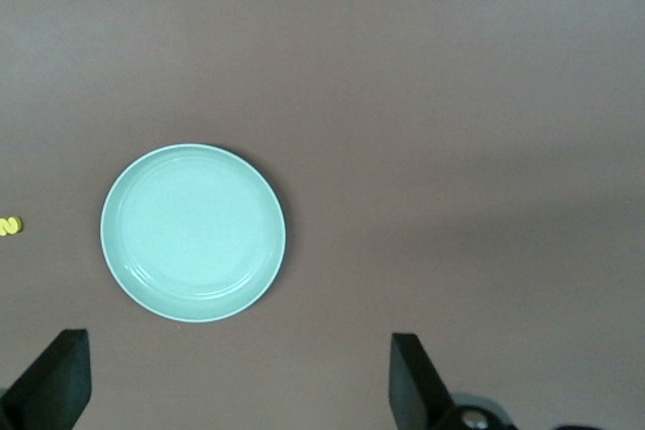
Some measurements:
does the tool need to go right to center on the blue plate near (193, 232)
nope

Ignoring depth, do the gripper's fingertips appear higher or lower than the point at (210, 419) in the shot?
higher

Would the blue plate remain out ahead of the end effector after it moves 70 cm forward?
nope

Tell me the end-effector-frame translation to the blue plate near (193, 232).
7.9 cm to the left; 6.9 cm down; 40.0 cm forward

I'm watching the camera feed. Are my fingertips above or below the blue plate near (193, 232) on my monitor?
below

